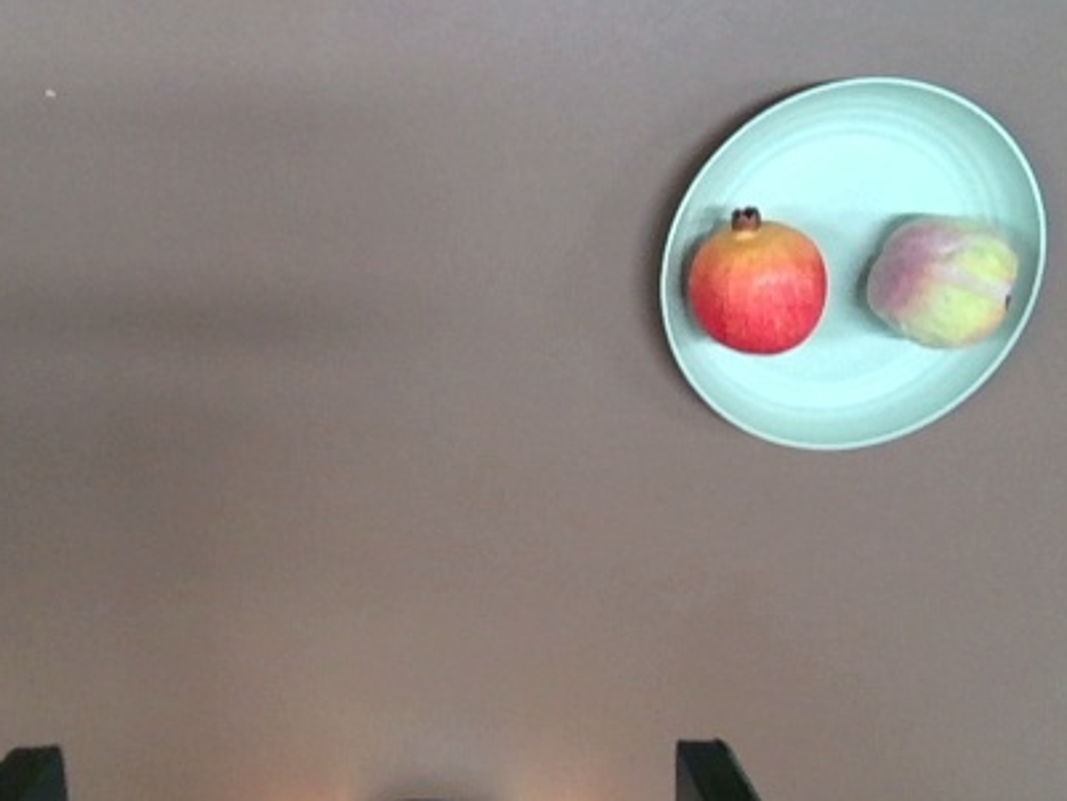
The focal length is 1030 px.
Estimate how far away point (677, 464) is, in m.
0.68
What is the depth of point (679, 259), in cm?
61.4
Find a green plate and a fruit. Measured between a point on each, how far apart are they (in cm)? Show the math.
Green plate: pixel (855, 155), depth ≈ 59.8 cm
Fruit: pixel (757, 275), depth ≈ 56.0 cm
Difference across the image ≈ 10.2 cm
Depth difference = 59.8 − 56.0 = 3.8 cm
Total distance = √(difference across the image² + depth difference²) = √(10.2² + 3.8²) = 10.9 cm
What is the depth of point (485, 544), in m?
0.70
